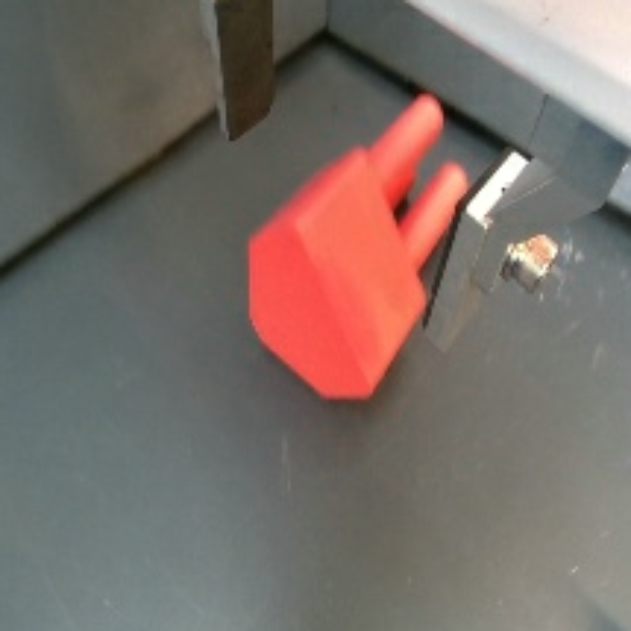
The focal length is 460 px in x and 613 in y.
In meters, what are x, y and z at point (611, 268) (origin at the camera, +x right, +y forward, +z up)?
(0.139, 0.217, 0.017)

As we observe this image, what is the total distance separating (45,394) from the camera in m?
0.175

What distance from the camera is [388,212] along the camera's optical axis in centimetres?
16.8

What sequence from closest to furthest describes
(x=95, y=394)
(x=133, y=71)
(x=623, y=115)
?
(x=623, y=115) → (x=95, y=394) → (x=133, y=71)

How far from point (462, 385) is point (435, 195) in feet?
0.205

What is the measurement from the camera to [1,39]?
0.191 meters

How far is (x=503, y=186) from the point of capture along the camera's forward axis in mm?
108

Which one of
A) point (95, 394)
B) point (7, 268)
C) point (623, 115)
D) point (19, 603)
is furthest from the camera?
point (7, 268)

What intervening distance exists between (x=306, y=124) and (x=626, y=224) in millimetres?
169

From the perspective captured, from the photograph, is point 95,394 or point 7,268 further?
point 7,268

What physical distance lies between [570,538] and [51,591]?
0.171 meters

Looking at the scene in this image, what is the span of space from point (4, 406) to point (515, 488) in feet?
0.626

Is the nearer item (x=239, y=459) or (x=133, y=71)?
(x=239, y=459)

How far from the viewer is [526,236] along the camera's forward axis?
102 mm

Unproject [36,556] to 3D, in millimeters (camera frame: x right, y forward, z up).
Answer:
(-91, 148, -59)

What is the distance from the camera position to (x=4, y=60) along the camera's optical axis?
0.191 metres

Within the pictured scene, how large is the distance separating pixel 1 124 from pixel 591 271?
0.270 metres

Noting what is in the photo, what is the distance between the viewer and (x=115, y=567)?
5.82 inches

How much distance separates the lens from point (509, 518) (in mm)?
161

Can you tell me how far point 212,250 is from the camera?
0.213m

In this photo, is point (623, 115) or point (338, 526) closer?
point (623, 115)

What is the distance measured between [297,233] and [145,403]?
8.2 centimetres

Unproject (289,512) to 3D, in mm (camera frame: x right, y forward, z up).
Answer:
(-9, 158, -50)
